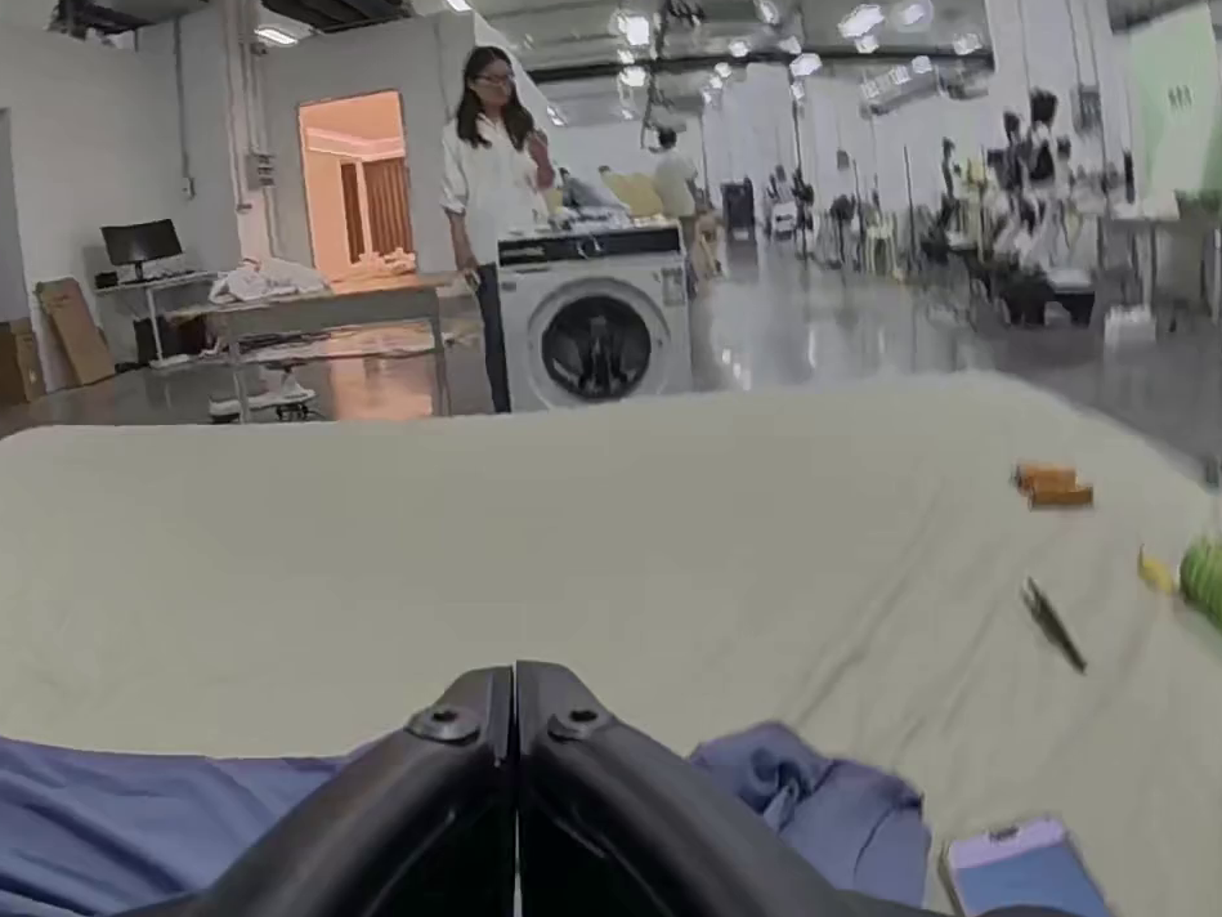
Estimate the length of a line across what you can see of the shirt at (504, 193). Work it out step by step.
True span ≈ 38.5 cm
Opposite edges: (443, 193), (540, 193)
Span in pixels = 540 - 443 = 97 px
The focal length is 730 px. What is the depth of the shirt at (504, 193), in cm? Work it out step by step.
Distance from the camera = focal length * true span / span in pixels = 730 * 38.5 / 97 = 289.7 cm
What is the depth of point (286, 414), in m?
3.63
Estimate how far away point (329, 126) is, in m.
7.36
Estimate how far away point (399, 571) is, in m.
0.70
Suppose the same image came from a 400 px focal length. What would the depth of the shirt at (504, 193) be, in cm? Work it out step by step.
Distance from the camera = focal length * true span / span in pixels = 400 * 38.5 / 97 = 158.8 cm
